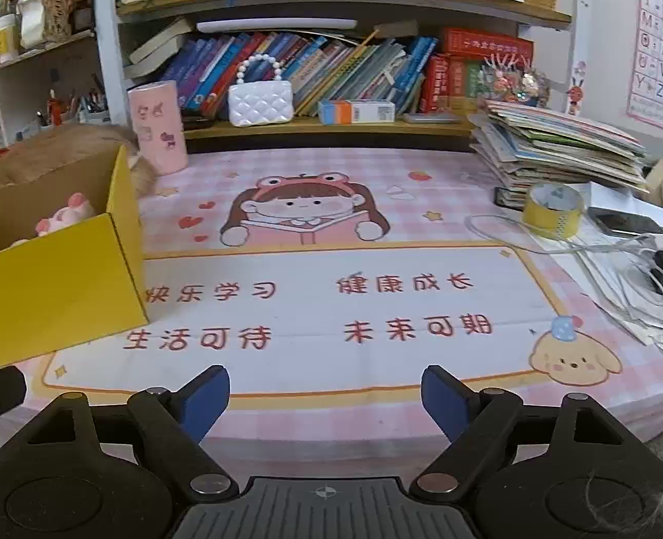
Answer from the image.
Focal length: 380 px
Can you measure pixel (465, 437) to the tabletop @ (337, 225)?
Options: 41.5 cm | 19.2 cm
41.5 cm
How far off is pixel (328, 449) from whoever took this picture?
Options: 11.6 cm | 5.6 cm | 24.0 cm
24.0 cm
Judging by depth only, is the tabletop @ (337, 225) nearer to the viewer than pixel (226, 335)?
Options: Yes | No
No
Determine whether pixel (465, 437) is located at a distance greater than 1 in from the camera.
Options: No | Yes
Yes
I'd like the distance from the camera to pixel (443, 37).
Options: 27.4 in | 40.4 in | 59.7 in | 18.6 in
27.4 in
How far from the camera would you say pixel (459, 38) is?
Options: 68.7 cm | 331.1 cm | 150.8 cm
68.7 cm
